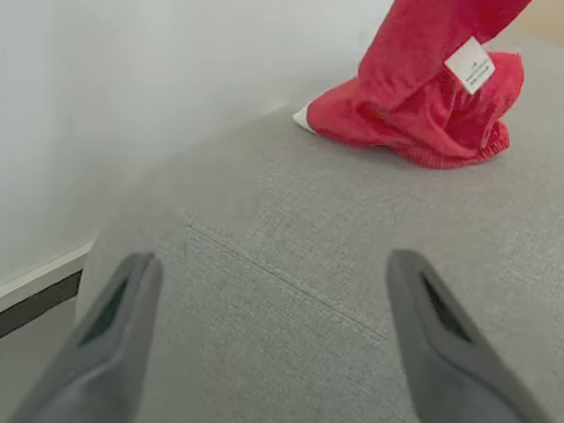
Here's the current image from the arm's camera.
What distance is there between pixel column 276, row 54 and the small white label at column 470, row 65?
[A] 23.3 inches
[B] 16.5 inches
[A] 23.3 inches
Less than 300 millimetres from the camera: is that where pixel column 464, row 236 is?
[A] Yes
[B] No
[B] No
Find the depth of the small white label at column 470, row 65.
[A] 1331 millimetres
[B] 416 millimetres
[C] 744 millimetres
[B] 416 millimetres
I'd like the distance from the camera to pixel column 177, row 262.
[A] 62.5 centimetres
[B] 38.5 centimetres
[B] 38.5 centimetres
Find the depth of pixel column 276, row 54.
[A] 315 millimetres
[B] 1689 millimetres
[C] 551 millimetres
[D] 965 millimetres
[D] 965 millimetres
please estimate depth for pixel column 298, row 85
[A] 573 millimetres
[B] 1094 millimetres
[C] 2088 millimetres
[B] 1094 millimetres
